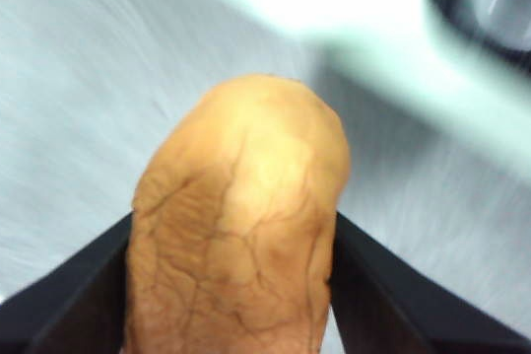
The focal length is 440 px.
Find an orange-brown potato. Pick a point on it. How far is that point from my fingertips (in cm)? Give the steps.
Where the fingertips would meet: at (233, 222), depth ≈ 12.3 cm
Orange-brown potato: at (233, 223), depth ≈ 9.0 cm
Ahead = object depth - fingertip depth = 9.0 - 12.3 = -3.3 cm
Right of the fingertips ≈ 0.0 cm
Down from the fingertips ≈ -0.8 cm
Straight-line distance = sqrt(ahead^2 + right^2 + down^2) = sqrt((-3.3)^2 + 0.0^2 + (-0.8)^2) = 3.4 cm
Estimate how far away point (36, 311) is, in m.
0.075
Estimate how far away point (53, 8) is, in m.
0.232
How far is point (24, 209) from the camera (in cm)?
24.9
